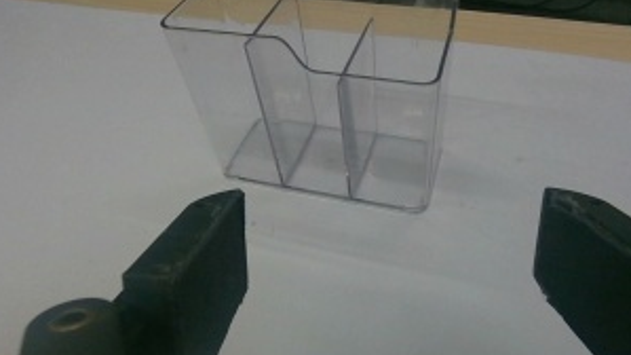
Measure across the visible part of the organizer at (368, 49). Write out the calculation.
True size ≈ 12.5 cm
Opposite edges: (181, 68), (443, 98)
Size in pixels = √((443 − 181)² + (98 − 68)²) = 264 px
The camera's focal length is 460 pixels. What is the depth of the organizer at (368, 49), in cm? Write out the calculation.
Depth = focal length × true size / size in pixels = 460 × 12.5 / 264 = 21.8 cm
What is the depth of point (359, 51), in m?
0.233
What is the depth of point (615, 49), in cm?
38.0
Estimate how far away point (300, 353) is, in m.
0.206
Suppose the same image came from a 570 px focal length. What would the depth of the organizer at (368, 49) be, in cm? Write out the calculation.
Depth = focal length × true size / size in pixels = 570 × 12.5 / 264 = 27.0 cm
